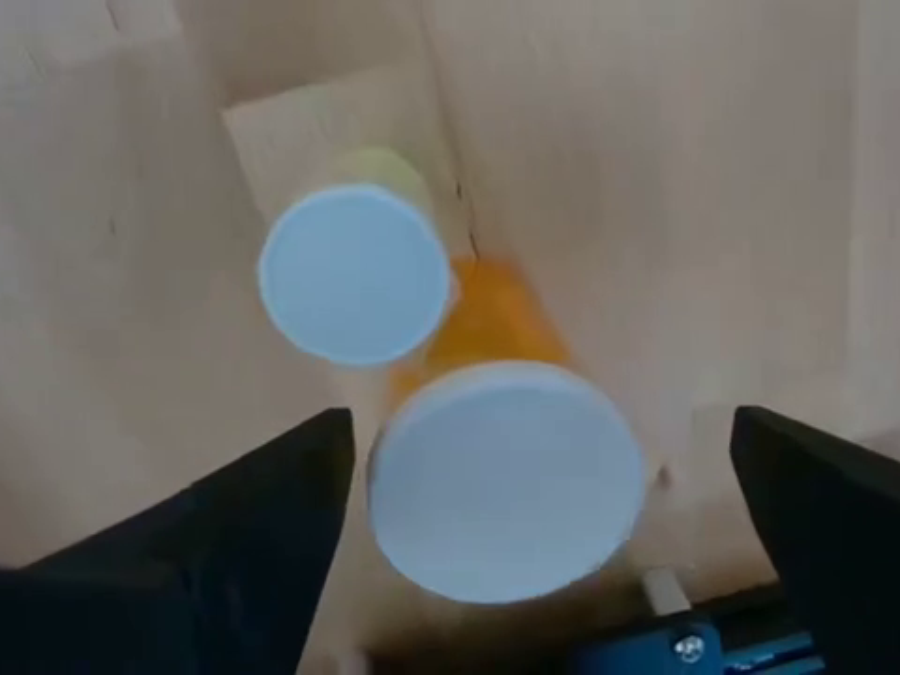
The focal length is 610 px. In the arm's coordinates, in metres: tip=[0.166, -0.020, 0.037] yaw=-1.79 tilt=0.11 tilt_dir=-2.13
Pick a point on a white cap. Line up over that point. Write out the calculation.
White cap: at (507, 480)
Going straight down, the gripper lands at: (534, 437)
Gap right in the picture ≈ -0.007 m
Gap up in the picture ≈ 0.004 m
Picture right, in the arm's axes = (cos(yaw), sin(yaw)) = (cos(-1.79), sin(-1.79)) = (-0.217, -0.976)
Picture up, in the arm's axes = (-sin(yaw), cos(yaw)) = (0.976, -0.217)
Move = gap right × picture right + gap up × picture up = -0.007 × (-0.217, -0.976) + 0.004 × (0.976, -0.217) = (0.005, 0.006) m
Goal = tip + move = (0.166, -0.020) + (0.005, 0.006) = (0.171, -0.014) m
Distance to move = √(0.005² + 0.006²) = 0.008 m
Lined up before the move (within 0.02 m)? 0.008 < 0.02, so yes
